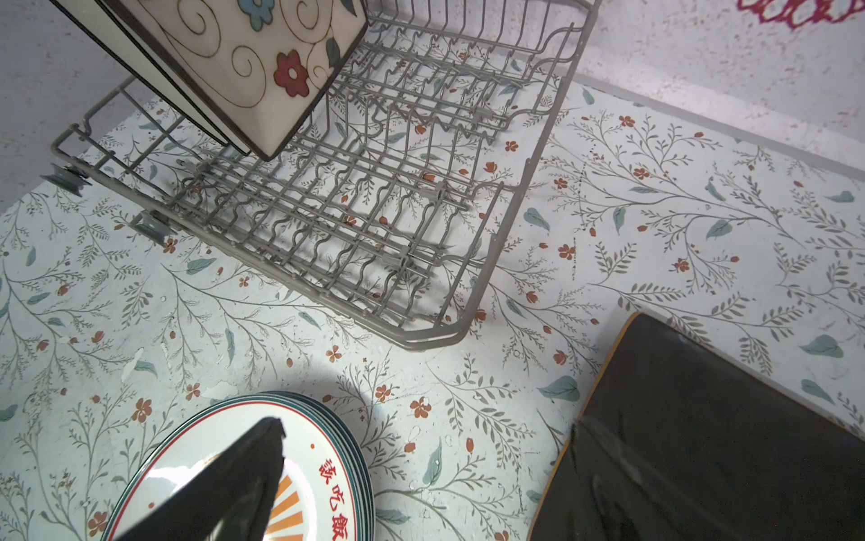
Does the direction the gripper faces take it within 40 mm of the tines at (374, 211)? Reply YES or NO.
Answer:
NO
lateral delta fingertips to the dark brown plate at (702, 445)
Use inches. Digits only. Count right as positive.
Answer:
8.0
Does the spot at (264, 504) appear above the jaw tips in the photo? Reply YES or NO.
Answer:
NO
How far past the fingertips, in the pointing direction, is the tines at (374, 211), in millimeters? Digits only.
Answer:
263
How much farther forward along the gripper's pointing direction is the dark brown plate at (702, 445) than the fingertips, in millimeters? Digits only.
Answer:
79
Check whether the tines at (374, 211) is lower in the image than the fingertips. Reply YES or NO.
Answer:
NO
